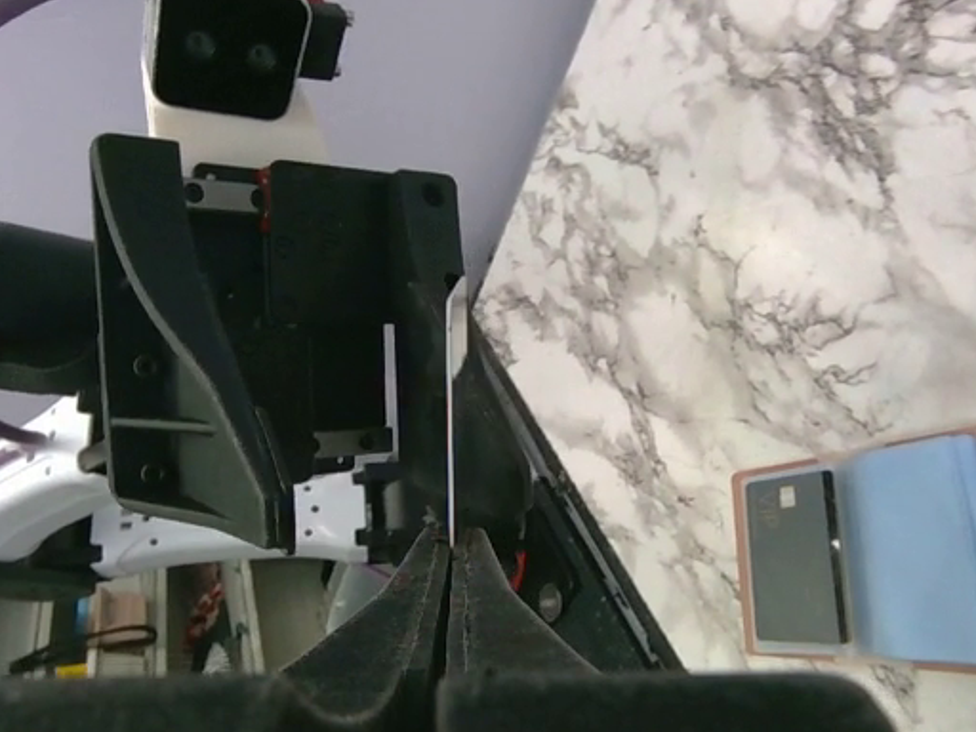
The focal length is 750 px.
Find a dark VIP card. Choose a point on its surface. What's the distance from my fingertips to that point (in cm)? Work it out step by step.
Where the fingertips would meet: at (460, 538), depth: about 14.9 cm
Dark VIP card: at (792, 509), depth: about 39.3 cm
Forward = object depth - fingertip depth = 39.3 - 14.9 = 24.4 cm
Right of the fingertips: about 16.5 cm
Down from the fingertips: about 1.7 cm
Total distance = sqrt(forward^2 + right^2 + down^2) = sqrt(24.4^2 + 16.5^2 + 1.7^2) = 29.5 cm
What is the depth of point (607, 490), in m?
0.557
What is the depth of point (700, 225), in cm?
49.1
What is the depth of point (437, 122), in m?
0.704
